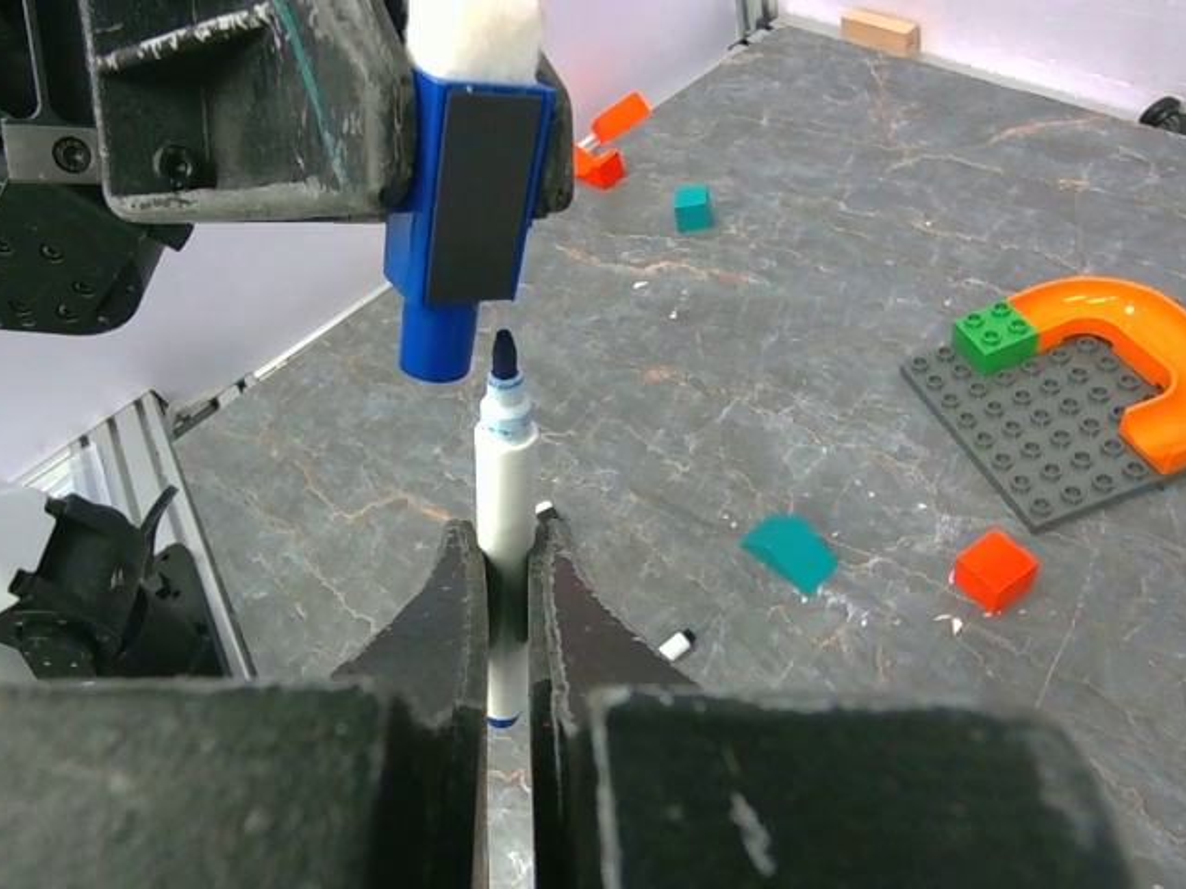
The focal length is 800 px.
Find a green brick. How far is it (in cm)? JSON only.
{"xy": [992, 332], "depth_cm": 44.8}
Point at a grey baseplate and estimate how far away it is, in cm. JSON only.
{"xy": [1031, 417], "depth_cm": 43.2}
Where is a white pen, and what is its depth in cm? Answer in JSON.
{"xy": [506, 430], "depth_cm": 11.1}
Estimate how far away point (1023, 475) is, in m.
0.412
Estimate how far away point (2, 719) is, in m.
0.033
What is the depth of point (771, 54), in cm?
74.8
